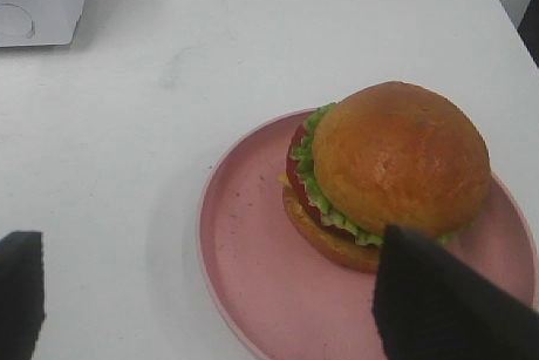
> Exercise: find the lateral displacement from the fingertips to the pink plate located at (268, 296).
4.2 centimetres right.
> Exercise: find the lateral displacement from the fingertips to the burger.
10.7 centimetres right.
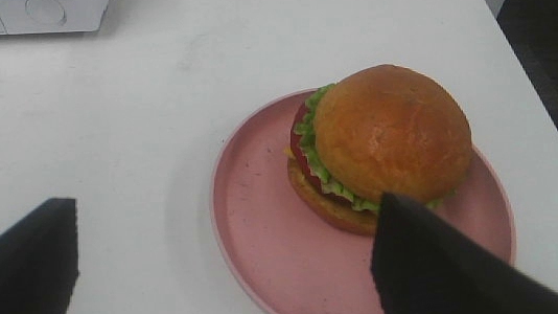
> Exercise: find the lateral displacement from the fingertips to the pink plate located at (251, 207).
2.5 centimetres right.
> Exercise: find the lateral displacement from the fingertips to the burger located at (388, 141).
10.4 centimetres right.
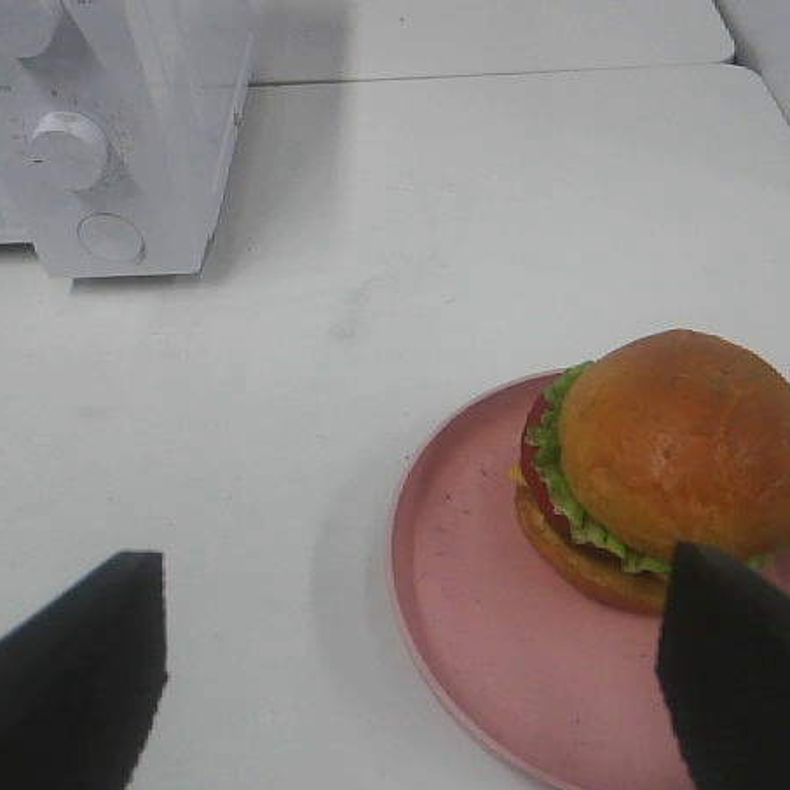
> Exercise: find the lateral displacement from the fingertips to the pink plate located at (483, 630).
3.5 centimetres right.
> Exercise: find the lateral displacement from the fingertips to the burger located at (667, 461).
9.8 centimetres right.
